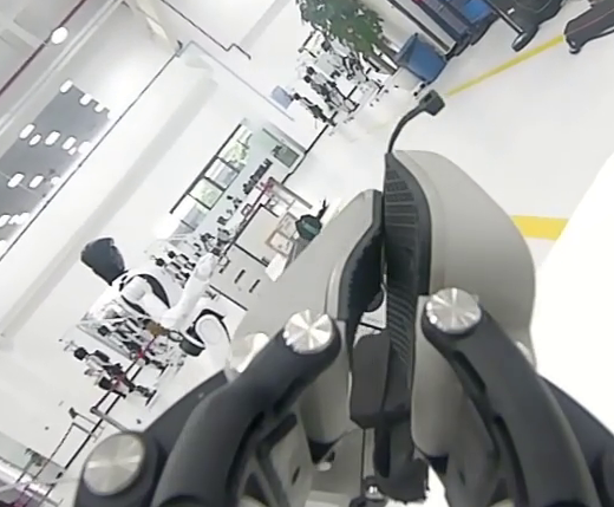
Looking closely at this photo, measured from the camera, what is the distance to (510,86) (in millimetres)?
3234

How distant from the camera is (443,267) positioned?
0.313 ft

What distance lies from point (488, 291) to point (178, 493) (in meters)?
0.058

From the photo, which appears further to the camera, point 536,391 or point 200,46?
point 200,46

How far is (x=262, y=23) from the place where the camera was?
615.4cm

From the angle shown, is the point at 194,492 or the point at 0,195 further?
the point at 0,195

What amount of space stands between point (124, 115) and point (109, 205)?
3.656 ft

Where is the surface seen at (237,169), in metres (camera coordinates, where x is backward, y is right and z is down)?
(-6.533, -0.783, -1.079)

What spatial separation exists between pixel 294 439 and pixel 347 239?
4.0 centimetres

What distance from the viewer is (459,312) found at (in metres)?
0.083

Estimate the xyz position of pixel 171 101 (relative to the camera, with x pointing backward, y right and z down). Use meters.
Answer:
(-6.579, -1.613, -1.933)

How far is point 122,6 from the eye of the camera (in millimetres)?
6549

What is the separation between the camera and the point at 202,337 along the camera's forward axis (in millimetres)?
3189

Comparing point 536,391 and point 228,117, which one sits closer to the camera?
point 536,391

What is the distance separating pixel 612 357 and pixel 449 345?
20.09 inches

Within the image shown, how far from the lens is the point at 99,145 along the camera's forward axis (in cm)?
668.9

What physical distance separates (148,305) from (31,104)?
16.000 feet

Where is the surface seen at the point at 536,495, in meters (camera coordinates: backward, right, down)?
(-0.066, 0.029, 0.029)

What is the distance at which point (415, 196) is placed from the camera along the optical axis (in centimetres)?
10.4

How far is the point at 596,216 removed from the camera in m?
0.638

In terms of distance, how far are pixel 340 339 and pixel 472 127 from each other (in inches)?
144.10
